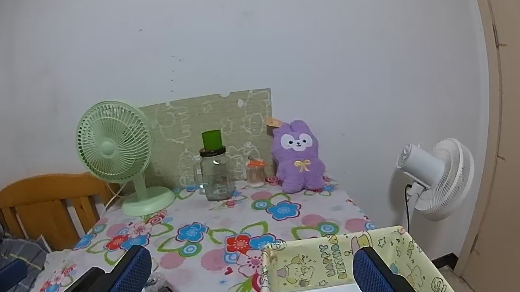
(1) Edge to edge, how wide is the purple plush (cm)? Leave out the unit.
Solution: 12
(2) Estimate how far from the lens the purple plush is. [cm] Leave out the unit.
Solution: 67
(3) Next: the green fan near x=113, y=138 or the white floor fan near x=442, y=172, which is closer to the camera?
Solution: green fan
